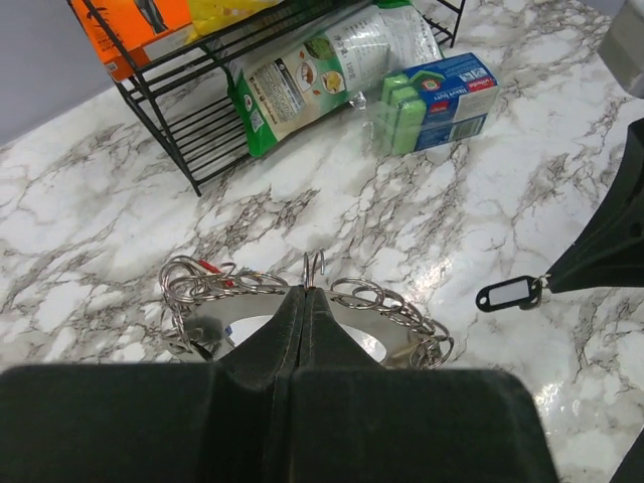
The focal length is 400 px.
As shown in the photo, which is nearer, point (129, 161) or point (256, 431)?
point (256, 431)

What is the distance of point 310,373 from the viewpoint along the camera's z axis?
0.034 meters

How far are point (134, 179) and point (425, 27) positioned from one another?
393 millimetres

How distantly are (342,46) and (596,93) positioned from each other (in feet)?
1.192

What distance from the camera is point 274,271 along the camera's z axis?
0.409 meters

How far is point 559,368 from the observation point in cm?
36.0

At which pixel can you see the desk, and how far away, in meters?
[102,201], 0.453 meters

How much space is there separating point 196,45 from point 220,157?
16.2 cm

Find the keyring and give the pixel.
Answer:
[357,292]

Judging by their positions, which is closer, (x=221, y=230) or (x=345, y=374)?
(x=345, y=374)

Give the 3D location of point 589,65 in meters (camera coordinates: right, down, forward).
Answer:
(0.375, -0.256, 0.552)

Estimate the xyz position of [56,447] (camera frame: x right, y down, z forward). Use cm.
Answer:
(-2.0, 1.5, 3.0)

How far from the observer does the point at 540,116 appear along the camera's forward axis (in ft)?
1.668

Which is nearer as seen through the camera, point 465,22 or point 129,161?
point 129,161

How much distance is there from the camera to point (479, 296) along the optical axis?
31.2 cm

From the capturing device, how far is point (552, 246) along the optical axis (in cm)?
41.9

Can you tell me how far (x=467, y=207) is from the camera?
1.453 ft

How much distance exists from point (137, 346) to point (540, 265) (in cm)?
41.3

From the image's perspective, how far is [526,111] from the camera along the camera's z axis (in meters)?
0.513
